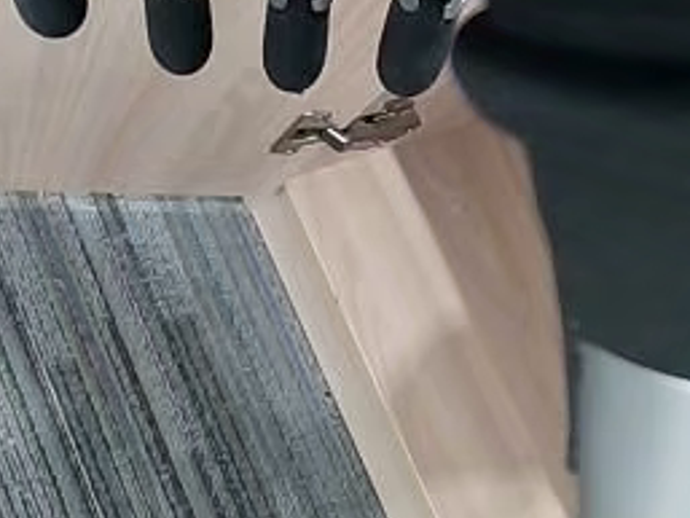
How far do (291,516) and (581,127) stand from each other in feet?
1.963

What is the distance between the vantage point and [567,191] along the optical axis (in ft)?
0.244

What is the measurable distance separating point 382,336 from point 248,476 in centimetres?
14.6

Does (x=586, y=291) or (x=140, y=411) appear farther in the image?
(x=140, y=411)

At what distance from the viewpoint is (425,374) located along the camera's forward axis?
64.8cm

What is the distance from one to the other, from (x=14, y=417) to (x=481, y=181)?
1.389ft

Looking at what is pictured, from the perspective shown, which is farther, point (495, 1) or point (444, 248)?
point (444, 248)

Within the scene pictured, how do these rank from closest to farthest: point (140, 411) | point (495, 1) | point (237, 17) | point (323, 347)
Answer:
point (495, 1) → point (237, 17) → point (140, 411) → point (323, 347)

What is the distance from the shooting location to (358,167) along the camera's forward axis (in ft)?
2.219

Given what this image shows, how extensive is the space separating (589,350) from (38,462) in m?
0.537

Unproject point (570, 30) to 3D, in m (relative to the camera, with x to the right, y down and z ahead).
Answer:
(0.017, -0.017, 0.067)

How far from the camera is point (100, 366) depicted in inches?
23.20

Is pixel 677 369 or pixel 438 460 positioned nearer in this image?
pixel 677 369

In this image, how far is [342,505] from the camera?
0.650 metres

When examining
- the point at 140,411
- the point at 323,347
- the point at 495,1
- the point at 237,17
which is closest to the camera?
the point at 495,1

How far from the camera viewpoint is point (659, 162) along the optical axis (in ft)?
0.219

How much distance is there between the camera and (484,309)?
0.692 metres

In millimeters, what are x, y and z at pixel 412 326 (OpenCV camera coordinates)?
(50, 52, 655)

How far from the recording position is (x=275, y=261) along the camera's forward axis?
68.3 cm

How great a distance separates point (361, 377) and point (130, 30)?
1.082 feet

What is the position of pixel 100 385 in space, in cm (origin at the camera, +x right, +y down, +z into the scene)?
(-17.7, 9.1, 58.5)

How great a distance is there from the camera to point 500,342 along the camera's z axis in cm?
69.0
